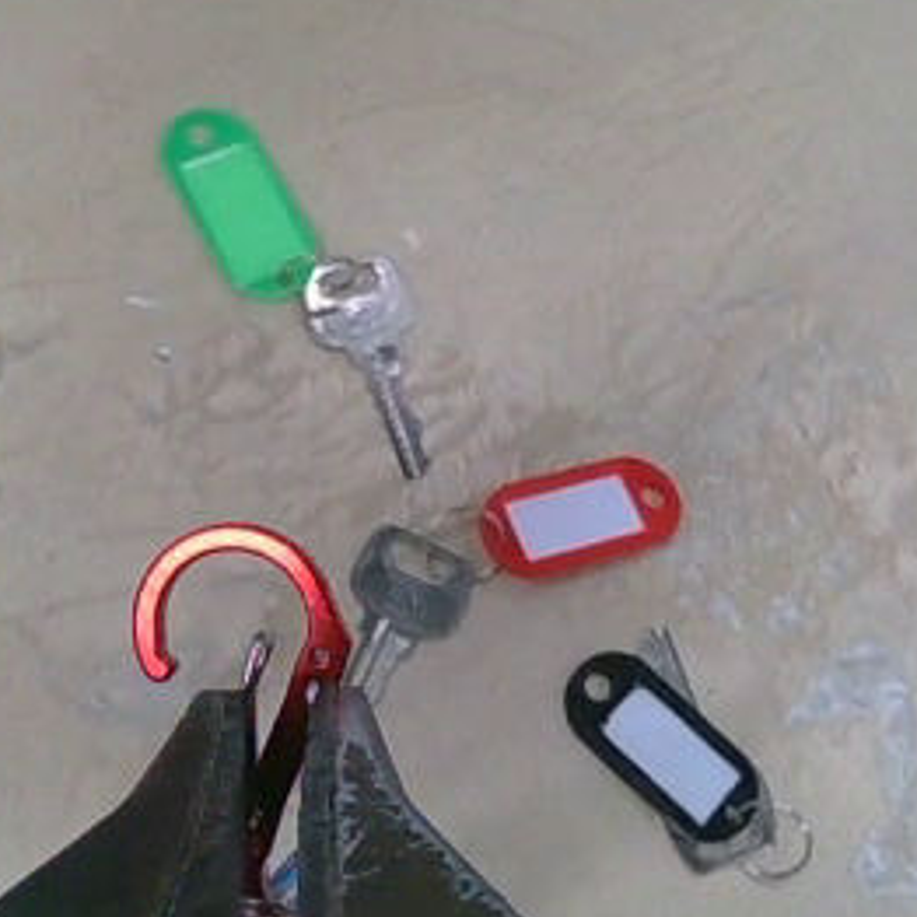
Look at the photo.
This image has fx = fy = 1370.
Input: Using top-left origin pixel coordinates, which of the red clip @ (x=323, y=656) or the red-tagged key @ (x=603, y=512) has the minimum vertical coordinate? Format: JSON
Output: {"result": "the red-tagged key"}
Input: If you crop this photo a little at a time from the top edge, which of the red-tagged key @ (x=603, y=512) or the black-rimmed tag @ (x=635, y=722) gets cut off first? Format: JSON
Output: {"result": "the red-tagged key"}
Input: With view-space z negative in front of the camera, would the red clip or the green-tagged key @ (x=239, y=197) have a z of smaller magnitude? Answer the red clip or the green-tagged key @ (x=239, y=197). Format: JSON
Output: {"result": "the red clip"}
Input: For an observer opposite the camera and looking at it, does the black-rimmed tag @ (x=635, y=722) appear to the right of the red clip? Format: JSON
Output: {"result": "no"}
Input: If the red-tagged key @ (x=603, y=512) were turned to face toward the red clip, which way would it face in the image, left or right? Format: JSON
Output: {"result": "left"}
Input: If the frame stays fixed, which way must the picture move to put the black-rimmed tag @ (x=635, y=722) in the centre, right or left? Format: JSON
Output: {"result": "left"}
